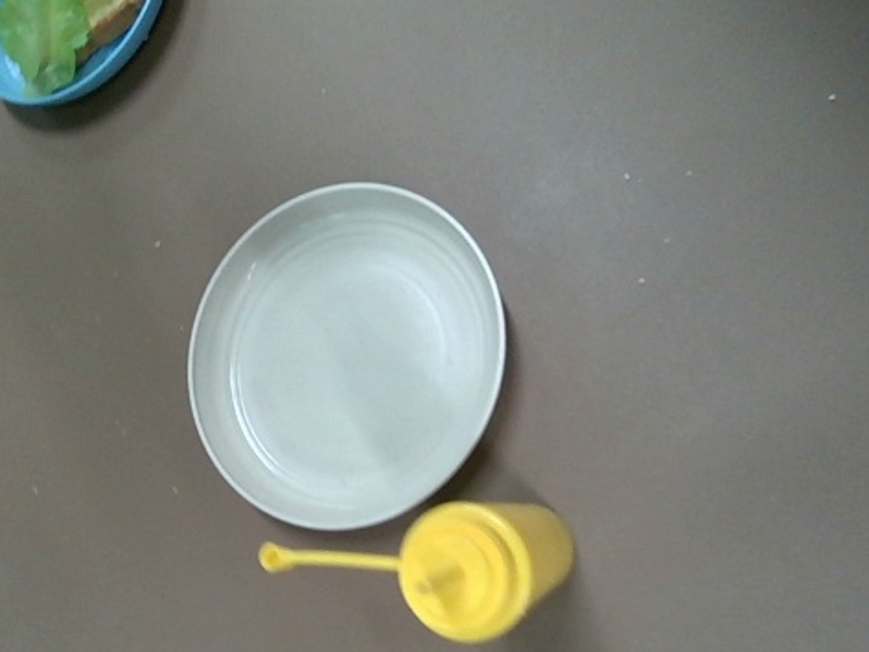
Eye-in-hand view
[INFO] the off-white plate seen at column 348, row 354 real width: 7.7 inches
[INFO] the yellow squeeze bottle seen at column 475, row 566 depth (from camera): 9.1 inches
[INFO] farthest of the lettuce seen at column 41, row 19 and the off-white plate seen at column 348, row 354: the lettuce
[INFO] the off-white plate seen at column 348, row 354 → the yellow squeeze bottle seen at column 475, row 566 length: 8.4 inches
